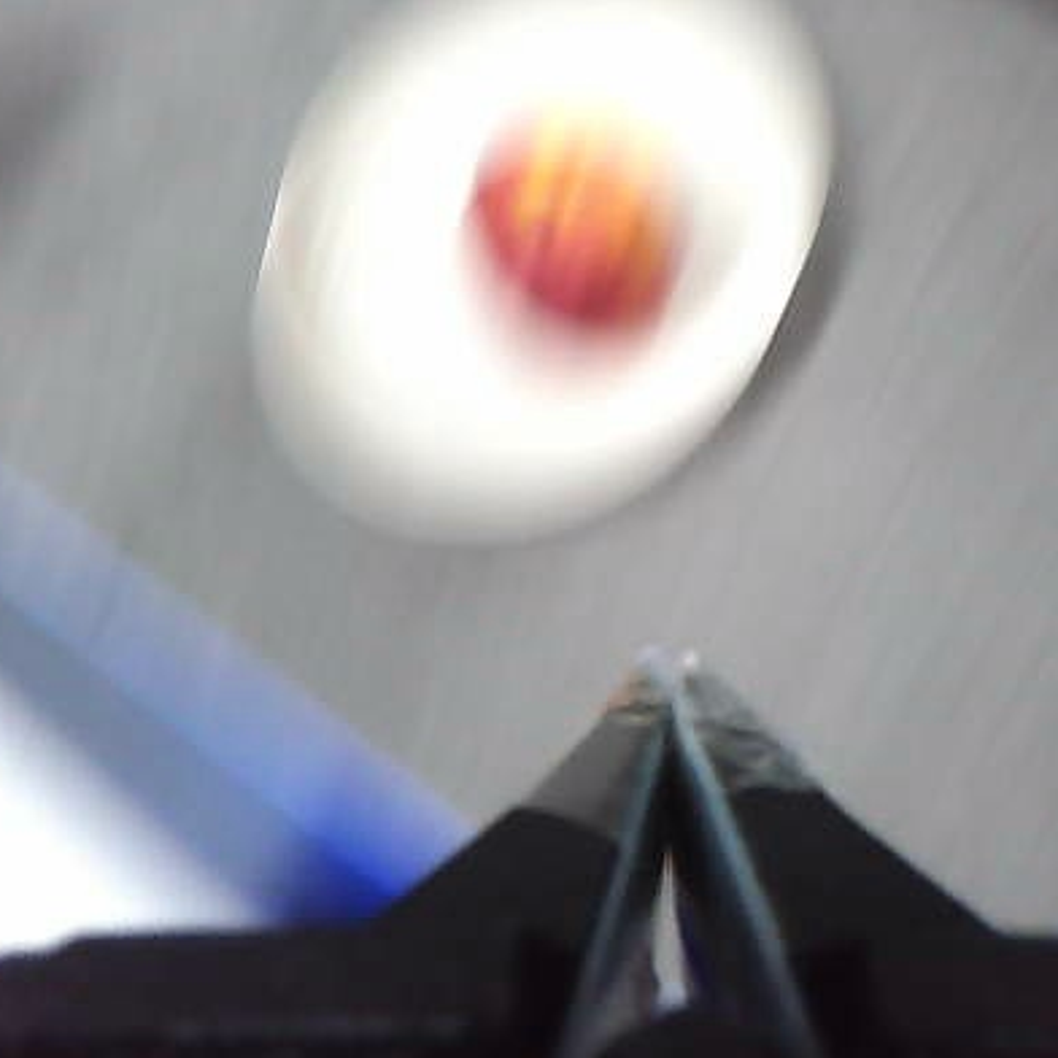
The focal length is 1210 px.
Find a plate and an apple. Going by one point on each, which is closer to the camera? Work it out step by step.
Plate: at (433, 395), depth ≈ 45.2 cm
Apple: at (576, 225), depth ≈ 40.4 cm
Comparison: 40.4 < 45.2
Answer: apple
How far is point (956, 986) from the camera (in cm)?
5.6
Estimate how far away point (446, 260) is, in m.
0.480
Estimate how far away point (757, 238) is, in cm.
44.3
